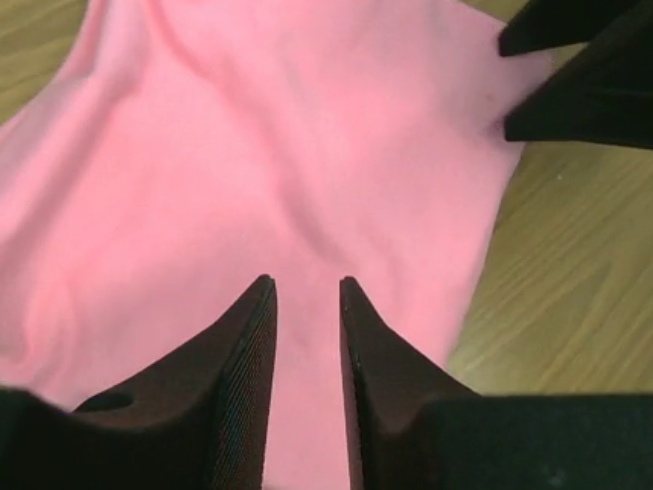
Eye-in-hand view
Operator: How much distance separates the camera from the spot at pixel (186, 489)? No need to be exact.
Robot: About 2 inches.
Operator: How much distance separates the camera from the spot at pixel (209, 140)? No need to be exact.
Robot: About 10 inches.
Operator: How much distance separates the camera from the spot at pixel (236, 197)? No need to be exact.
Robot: About 10 inches.
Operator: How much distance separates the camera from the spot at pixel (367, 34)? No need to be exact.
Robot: About 11 inches.
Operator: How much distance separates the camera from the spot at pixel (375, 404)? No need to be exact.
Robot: About 3 inches.
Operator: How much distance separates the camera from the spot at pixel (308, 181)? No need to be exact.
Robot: About 10 inches.
